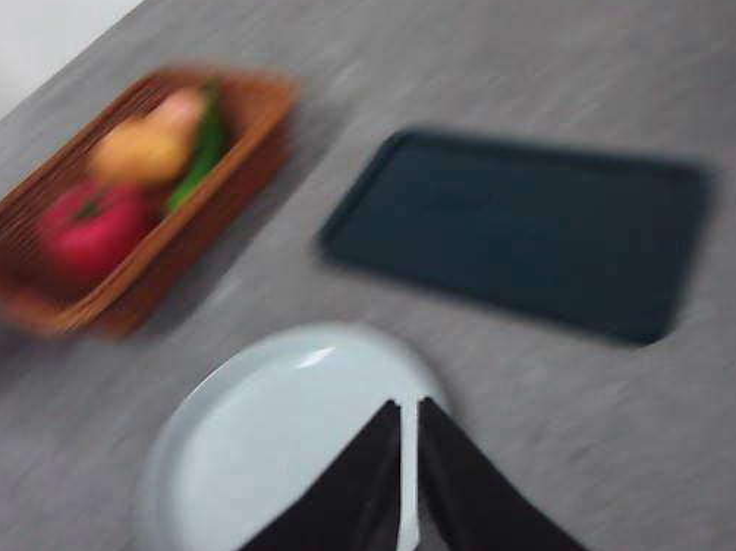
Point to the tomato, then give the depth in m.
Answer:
(91, 227), 0.520 m

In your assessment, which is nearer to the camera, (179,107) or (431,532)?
(431,532)

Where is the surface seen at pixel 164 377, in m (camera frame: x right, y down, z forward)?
(-0.146, 0.074, 0.490)

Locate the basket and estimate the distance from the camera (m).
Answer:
(184, 238), 0.523 m

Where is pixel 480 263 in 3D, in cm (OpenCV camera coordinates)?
(7.9, -0.9, 46.1)

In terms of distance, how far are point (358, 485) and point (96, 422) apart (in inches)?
17.46

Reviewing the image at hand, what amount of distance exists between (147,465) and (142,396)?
0.06m

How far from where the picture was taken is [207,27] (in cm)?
84.4

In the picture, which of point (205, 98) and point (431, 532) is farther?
point (205, 98)

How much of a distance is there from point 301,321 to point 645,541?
0.26 metres

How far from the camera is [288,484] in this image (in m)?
0.40

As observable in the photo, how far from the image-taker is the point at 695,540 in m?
0.32

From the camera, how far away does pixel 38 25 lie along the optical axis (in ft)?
3.64

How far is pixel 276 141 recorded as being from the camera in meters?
0.57

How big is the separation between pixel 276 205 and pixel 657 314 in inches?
12.80

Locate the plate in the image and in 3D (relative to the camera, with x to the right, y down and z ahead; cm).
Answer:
(271, 455), at (-5.9, 11.1, 41.5)

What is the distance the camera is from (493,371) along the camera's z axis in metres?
0.41

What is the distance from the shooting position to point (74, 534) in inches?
16.91

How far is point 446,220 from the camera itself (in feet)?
1.63

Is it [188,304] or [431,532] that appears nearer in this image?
[431,532]
